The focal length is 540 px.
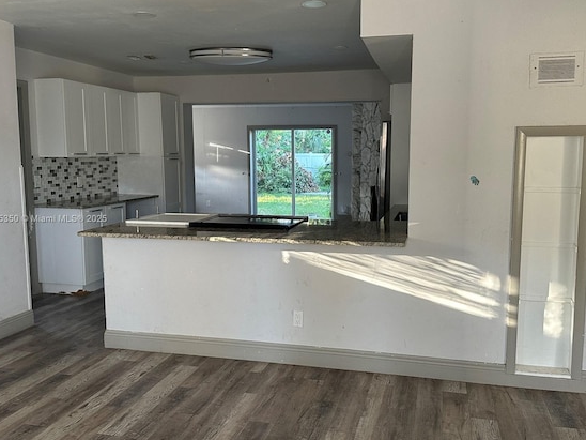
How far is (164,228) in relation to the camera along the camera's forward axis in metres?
3.84

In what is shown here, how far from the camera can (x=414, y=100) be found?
127 inches

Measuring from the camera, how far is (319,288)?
11.5 feet

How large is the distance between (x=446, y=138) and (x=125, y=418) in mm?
2383

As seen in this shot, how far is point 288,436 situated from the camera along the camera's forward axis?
2707mm

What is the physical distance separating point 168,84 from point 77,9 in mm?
3305

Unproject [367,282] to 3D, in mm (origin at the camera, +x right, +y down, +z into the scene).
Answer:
(470, 392, 3408)

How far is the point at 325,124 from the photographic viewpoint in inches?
425

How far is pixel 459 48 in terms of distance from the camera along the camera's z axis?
123 inches

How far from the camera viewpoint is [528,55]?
301 centimetres

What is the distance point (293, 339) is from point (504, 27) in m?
2.30

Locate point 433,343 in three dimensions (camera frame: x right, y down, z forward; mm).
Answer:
(875, 765, 3345)

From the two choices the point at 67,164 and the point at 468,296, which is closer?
the point at 468,296

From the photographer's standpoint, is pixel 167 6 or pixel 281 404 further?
pixel 167 6

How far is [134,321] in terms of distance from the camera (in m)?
3.90

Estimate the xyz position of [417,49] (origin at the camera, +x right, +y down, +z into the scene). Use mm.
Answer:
(738, -1006, 3184)

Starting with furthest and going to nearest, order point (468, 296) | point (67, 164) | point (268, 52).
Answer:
1. point (67, 164)
2. point (268, 52)
3. point (468, 296)

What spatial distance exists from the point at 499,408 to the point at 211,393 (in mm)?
1643

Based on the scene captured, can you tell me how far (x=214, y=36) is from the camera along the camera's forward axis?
14.9ft

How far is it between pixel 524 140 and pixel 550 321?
3.59ft

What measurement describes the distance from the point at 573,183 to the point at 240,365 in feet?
7.72

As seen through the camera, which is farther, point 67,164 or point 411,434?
point 67,164

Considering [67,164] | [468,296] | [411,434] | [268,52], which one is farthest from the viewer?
[67,164]
